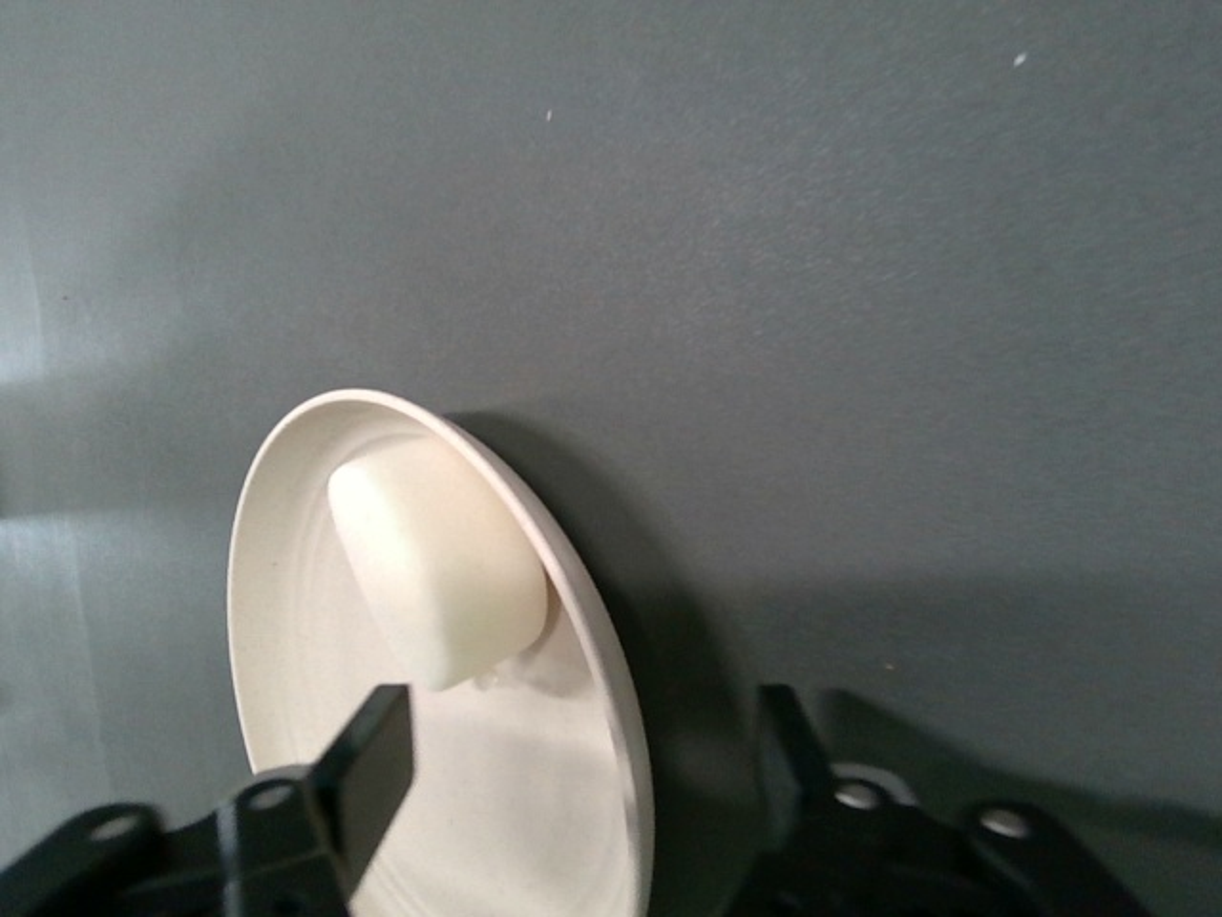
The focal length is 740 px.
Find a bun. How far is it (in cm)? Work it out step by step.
Position in the image: (436, 564)
Endpoints: (383, 443), (494, 665)
Size in the image = sqrt((494 - 383)^2 + (665 - 443)^2) = 248 px
Real size ≈ 6.4 cm
Distance = focal length * real size / size in the image = 740 * 6.4 / 248 = 19.1 cm
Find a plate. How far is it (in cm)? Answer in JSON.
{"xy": [308, 574], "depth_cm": 27.1}
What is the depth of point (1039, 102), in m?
0.121
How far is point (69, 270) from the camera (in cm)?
43.3
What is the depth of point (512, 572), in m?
0.187
